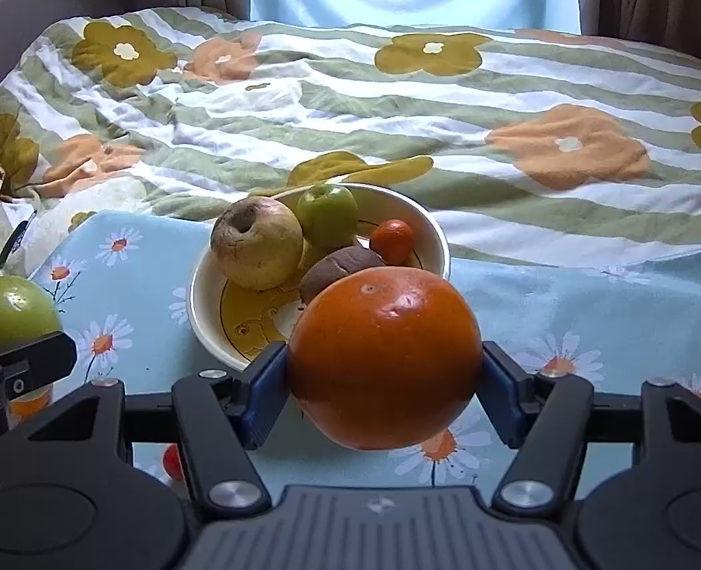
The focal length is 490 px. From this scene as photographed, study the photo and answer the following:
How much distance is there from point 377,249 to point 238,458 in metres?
0.316

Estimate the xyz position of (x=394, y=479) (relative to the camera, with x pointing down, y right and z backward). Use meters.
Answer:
(0.119, 0.025, -0.286)

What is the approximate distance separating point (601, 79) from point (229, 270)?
0.945m

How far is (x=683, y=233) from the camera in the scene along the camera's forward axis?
586 mm

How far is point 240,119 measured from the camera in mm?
1016

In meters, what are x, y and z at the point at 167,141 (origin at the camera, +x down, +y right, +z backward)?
(-0.315, -0.416, -1.034)

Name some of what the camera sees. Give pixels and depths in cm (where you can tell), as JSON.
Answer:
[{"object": "blue daisy-print cloth", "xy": [607, 310], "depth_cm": 33.8}, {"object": "yellowish apple", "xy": [257, 240], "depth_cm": 35.6}, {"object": "small green apple", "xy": [327, 213], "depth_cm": 39.1}, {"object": "small orange-red fruit", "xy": [394, 240], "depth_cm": 37.8}, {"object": "brown kiwi", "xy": [337, 267]}, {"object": "bowl", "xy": [204, 310], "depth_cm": 37.0}]

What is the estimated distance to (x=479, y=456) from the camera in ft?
0.940

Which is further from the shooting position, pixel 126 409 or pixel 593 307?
pixel 593 307

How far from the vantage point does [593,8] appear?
1159 millimetres

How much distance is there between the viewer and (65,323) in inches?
16.35

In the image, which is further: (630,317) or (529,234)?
(529,234)

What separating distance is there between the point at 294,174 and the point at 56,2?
1194 mm

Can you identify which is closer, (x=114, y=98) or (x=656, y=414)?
(x=656, y=414)

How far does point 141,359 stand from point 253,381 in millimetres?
308

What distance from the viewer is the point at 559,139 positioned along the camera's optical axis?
789mm

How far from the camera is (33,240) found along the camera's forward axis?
810mm

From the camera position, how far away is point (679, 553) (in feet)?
0.137
